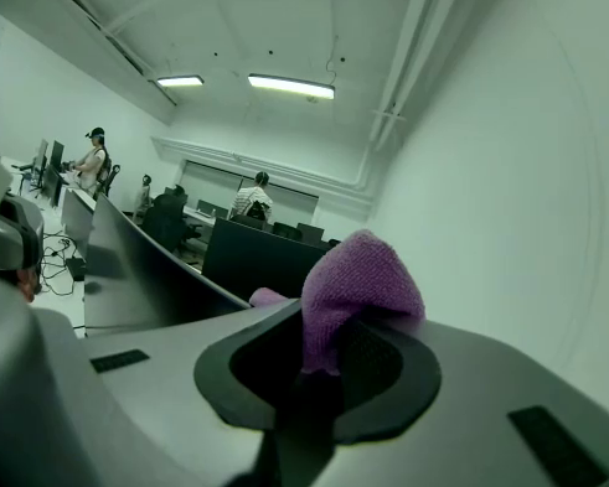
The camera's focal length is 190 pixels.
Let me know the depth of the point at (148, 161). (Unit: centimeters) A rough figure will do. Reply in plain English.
Along the camera's viewing axis, the point at (148, 161) is 388 cm out.

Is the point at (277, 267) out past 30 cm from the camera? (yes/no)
Yes.

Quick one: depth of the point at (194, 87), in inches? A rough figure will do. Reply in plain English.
Measured from the camera, the point at (194, 87) is 123 in away.

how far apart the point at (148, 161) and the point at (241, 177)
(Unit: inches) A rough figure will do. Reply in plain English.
The 3D distance between the point at (148, 161) and the point at (241, 177) comes to 109 in.

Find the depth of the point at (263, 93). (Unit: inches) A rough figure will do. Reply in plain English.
The estimated depth of the point at (263, 93) from the camera is 114 in.

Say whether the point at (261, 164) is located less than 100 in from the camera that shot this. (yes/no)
No.

